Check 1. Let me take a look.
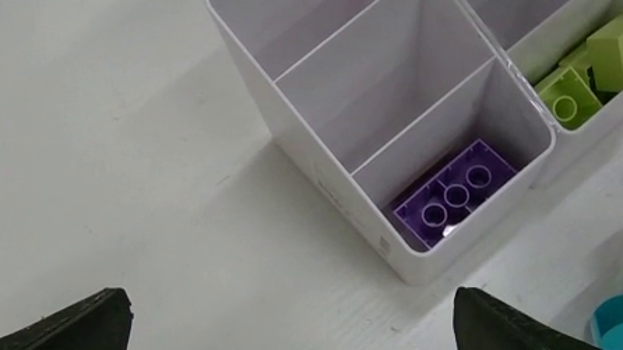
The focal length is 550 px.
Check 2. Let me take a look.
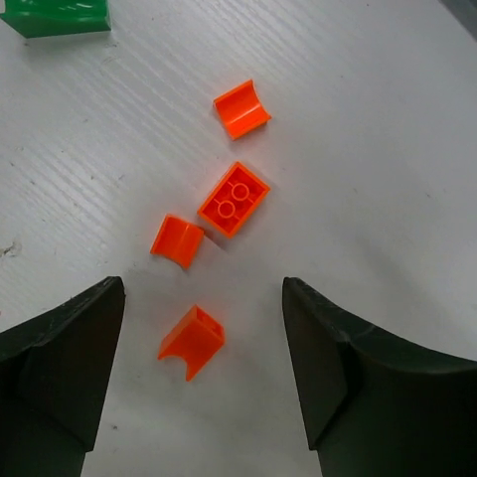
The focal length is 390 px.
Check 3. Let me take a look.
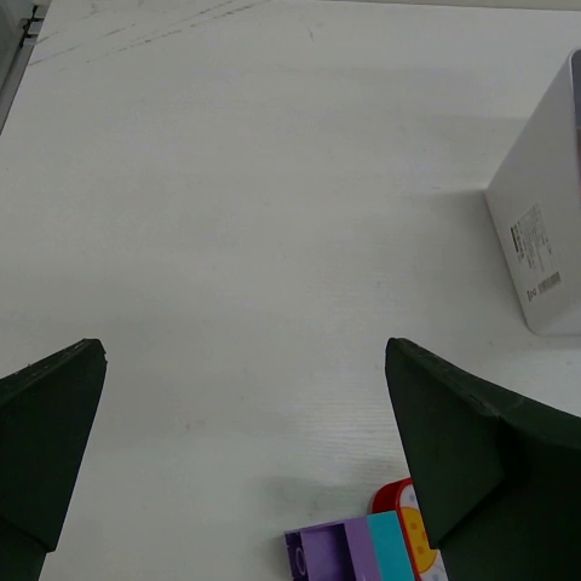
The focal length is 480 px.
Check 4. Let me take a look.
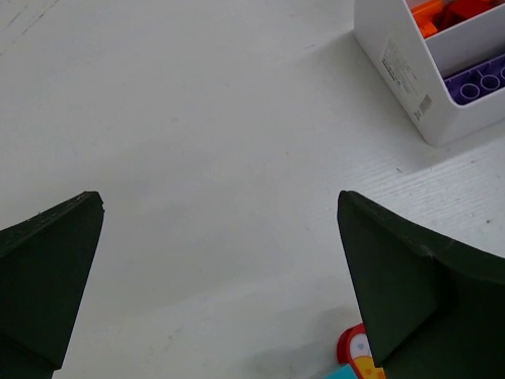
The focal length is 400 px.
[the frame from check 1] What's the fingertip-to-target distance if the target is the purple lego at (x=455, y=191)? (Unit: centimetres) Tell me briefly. Approximately 17.2 centimetres.
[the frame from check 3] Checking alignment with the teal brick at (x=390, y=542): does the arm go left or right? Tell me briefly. Right, that's it.
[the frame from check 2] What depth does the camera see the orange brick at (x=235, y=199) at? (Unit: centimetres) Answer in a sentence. It's about 14.4 centimetres away.
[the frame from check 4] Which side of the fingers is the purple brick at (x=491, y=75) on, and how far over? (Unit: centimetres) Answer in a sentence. It's 19.9 centimetres to the right.
